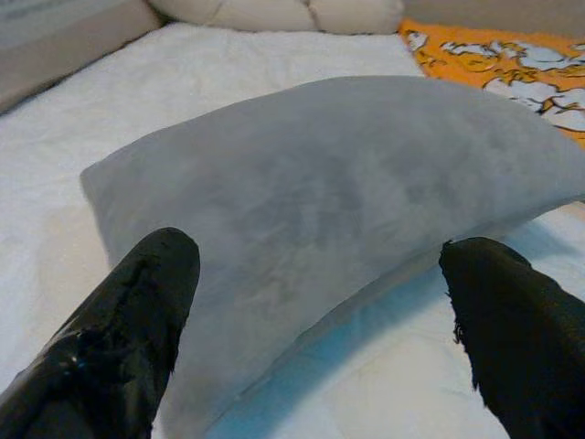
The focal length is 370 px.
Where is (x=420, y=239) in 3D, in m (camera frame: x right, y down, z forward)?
(0.083, 0.013, 0.238)

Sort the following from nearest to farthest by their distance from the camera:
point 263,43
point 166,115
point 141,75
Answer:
point 166,115 → point 141,75 → point 263,43

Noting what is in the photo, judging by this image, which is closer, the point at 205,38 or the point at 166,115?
the point at 166,115

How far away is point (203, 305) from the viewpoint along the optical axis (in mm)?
180

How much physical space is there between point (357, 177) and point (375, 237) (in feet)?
0.121

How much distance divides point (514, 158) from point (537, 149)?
32mm

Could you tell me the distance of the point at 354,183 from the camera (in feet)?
0.731

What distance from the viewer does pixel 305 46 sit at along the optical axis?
0.916 metres

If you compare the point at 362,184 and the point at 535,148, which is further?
the point at 535,148

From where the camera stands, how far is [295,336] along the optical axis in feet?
0.637

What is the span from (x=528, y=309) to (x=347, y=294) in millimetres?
148

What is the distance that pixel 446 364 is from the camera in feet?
0.942

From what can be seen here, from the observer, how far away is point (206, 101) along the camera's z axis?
64.7cm

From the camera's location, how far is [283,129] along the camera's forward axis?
0.769ft

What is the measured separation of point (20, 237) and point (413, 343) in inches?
14.88

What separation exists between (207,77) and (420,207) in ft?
2.012

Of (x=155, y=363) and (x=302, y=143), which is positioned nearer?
(x=155, y=363)

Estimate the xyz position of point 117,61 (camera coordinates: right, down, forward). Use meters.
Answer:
(-0.358, -0.328, 0.781)

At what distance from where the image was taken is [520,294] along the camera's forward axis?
72mm

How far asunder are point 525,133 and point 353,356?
0.725 feet

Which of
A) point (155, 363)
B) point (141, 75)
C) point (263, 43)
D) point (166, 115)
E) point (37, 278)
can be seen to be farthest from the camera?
point (263, 43)

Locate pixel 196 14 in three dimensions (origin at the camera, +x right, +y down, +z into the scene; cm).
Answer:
(-25.2, -55.3, 100.9)

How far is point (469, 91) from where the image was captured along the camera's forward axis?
31.9 centimetres
